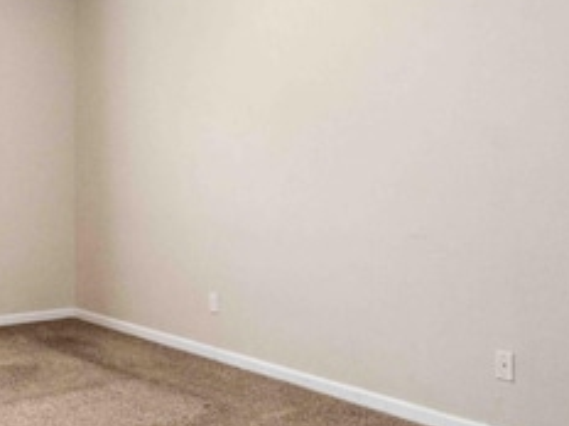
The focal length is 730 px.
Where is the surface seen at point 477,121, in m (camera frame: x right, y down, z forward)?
(0.72, -0.36, 3.08)

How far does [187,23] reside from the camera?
4.34 m

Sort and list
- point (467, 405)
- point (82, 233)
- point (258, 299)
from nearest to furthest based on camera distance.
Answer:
point (467, 405) < point (258, 299) < point (82, 233)

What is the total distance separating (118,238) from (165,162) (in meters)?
0.73

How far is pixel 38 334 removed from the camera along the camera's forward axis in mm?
4641

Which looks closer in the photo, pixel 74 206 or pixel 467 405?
pixel 467 405

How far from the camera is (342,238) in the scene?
140 inches

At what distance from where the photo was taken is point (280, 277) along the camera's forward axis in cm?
384

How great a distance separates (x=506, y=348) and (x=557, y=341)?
0.20 metres

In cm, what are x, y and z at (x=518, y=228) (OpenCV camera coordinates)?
(84, 6, 298)

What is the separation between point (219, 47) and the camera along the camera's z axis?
4145 mm

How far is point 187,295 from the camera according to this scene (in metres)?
4.40

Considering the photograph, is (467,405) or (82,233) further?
(82,233)

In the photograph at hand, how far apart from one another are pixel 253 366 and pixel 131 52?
2247 mm

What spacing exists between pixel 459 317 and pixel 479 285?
0.52ft

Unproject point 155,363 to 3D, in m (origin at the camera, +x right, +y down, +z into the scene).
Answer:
(-0.74, 0.85, 4.03)

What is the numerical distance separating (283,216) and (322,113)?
0.56m

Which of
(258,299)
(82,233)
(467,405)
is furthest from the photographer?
(82,233)

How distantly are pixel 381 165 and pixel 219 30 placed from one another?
1.37 m

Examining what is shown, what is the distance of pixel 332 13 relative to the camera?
357cm

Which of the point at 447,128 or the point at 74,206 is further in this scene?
the point at 74,206

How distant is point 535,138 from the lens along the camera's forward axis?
292 centimetres

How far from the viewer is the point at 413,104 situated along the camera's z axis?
3279mm
